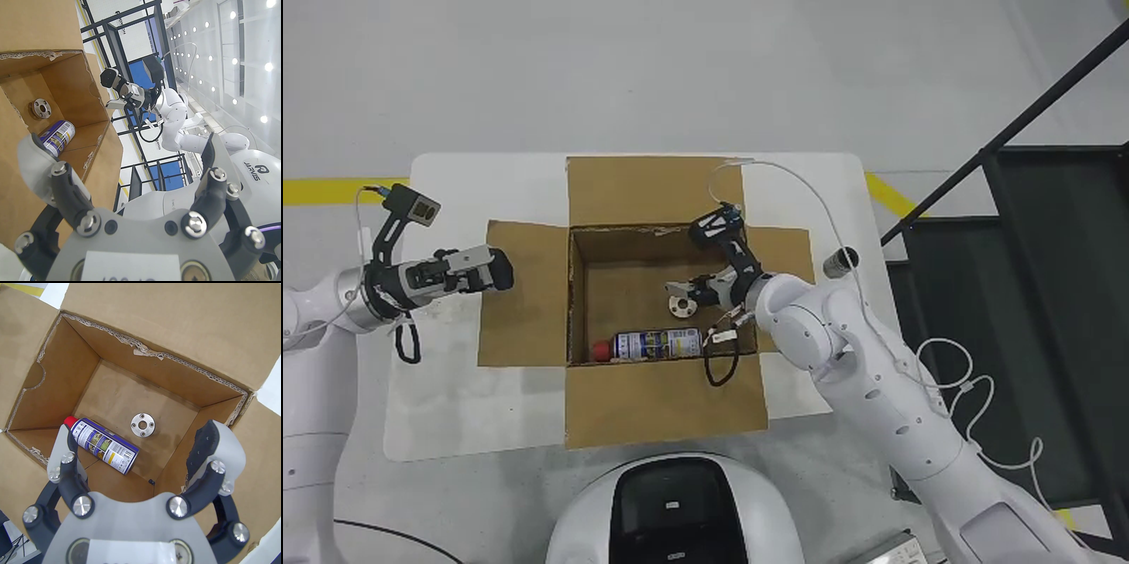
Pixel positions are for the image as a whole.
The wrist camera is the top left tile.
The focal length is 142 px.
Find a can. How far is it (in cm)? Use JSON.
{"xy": [57, 136], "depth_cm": 35.3}
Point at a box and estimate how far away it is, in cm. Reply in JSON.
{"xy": [74, 87], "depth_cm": 44.1}
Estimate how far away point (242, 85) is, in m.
4.698
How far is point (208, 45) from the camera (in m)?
5.249
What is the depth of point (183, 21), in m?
5.879
